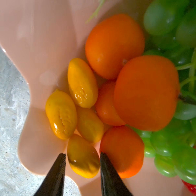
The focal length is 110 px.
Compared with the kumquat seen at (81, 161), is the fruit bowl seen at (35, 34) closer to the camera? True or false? true
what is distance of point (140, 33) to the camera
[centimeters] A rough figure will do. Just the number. 7
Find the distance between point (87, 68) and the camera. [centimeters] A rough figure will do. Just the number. 8
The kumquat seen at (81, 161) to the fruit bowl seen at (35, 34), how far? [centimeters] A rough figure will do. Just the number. 10
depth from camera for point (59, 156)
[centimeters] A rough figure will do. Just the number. 9
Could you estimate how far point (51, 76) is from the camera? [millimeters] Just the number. 84
